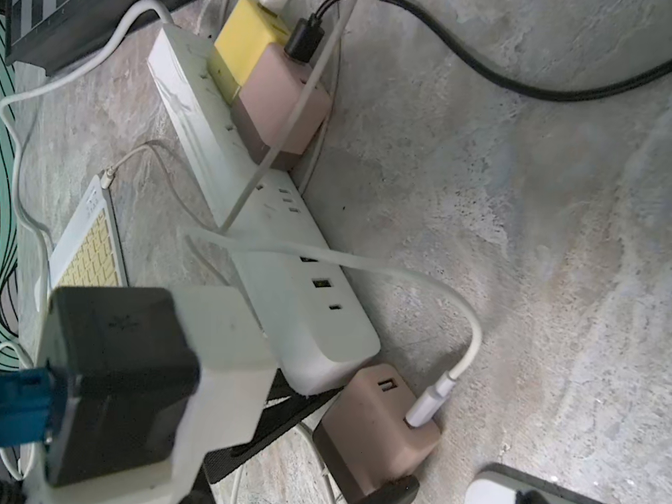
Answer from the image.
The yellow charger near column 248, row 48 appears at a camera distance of 24 cm.
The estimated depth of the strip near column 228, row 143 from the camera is 24 cm.
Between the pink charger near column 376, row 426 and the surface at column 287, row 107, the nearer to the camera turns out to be the pink charger near column 376, row 426.
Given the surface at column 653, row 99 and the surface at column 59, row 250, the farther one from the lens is the surface at column 59, row 250.
